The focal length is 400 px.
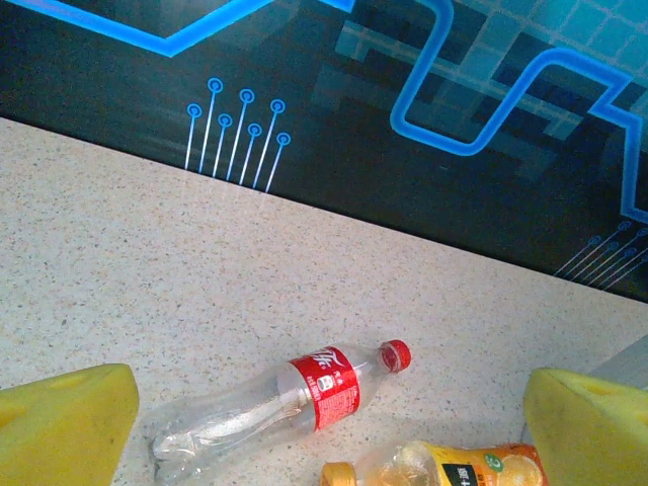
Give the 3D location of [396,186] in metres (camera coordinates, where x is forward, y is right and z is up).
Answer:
(0.541, 0.099, 0.076)

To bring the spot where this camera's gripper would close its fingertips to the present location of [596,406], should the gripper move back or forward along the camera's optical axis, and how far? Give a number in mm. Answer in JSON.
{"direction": "back", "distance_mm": 23}

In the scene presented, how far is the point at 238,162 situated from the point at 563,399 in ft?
1.59

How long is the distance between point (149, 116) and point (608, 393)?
0.51 metres

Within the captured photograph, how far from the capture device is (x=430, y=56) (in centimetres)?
42.1

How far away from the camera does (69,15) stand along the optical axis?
0.40 m

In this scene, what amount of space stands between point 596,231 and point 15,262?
737 mm

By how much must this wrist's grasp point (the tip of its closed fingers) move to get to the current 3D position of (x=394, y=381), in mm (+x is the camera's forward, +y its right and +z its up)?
(320, 73, -111)

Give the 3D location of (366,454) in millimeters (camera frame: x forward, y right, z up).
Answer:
(350, 38, -189)

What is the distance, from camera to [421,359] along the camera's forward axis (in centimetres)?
44.3

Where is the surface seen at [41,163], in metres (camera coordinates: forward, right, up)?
(0.443, -0.321, 0.090)

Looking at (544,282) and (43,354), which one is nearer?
(43,354)

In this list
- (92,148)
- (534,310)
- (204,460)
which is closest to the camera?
(204,460)

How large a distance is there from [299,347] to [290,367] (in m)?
0.08

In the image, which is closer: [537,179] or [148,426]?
[148,426]

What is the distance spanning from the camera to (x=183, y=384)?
337mm

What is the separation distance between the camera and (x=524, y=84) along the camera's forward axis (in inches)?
17.36

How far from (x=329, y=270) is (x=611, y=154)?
391mm

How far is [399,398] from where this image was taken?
400mm

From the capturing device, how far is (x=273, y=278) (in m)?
0.45

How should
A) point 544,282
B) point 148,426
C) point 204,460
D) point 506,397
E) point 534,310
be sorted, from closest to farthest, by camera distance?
point 204,460
point 148,426
point 506,397
point 534,310
point 544,282

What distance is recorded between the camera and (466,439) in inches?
15.51

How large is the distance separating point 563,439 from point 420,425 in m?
0.34

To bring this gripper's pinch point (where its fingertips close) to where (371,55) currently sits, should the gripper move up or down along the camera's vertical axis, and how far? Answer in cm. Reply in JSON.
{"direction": "up", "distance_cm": 23.5}

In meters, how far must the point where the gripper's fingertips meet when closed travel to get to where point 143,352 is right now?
0.30

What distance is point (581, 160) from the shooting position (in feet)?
1.67

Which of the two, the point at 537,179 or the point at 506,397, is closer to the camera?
the point at 506,397
